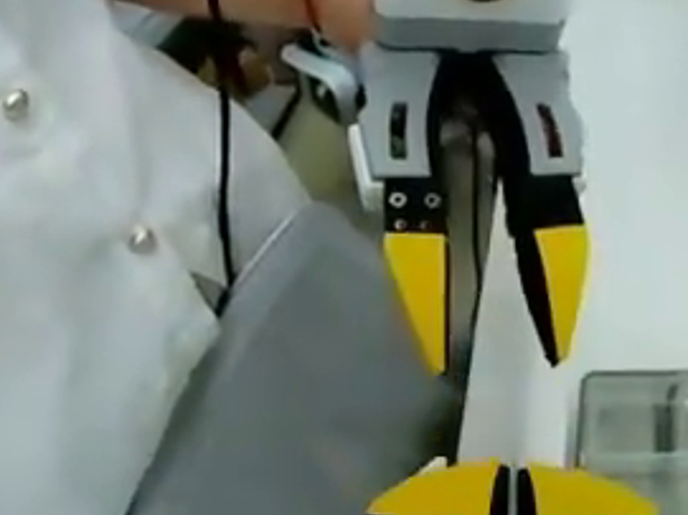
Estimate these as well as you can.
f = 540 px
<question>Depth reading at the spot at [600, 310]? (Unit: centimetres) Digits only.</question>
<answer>34.3</answer>
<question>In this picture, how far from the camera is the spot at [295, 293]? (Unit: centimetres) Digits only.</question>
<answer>30.2</answer>
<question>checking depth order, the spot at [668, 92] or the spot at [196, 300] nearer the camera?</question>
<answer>spot at [196, 300]</answer>
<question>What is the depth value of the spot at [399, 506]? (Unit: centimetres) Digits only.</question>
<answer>8.9</answer>
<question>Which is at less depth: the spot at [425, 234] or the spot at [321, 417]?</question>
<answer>spot at [425, 234]</answer>
